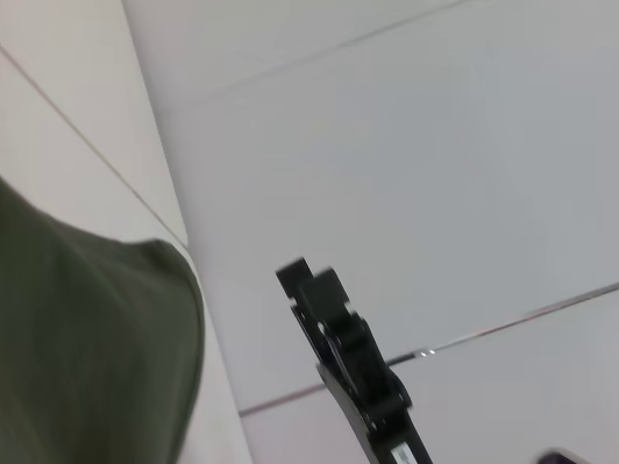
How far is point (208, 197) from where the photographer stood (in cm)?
80.6

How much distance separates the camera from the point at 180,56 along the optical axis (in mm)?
865

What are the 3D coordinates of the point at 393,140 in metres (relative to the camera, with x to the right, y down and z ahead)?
(0.093, -0.102, 0.793)

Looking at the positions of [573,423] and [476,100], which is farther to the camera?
[476,100]

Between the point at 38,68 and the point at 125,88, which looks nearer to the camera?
the point at 38,68

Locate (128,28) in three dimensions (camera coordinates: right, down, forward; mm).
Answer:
(-220, -248, 871)

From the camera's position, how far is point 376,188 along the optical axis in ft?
2.556

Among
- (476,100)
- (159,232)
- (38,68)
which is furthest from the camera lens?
(476,100)

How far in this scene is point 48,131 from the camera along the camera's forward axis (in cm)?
44.6

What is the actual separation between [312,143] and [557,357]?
0.344 m

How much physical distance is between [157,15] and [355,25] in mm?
246

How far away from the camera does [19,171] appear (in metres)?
0.374

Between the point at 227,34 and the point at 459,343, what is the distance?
17.95 inches

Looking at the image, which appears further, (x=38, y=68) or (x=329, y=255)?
(x=329, y=255)

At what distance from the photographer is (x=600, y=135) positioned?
29.99 inches

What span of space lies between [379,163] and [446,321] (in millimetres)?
189

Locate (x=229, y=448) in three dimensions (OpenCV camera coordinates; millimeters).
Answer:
(-72, 195, 633)

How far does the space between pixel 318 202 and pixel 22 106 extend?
1.349 ft

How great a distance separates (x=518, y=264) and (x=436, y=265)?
3.18 inches

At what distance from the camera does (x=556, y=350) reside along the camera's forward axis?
70.0cm

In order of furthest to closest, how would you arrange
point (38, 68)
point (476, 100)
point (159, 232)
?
point (476, 100) → point (159, 232) → point (38, 68)

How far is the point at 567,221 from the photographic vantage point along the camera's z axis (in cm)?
73.8

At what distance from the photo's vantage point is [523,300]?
0.720m
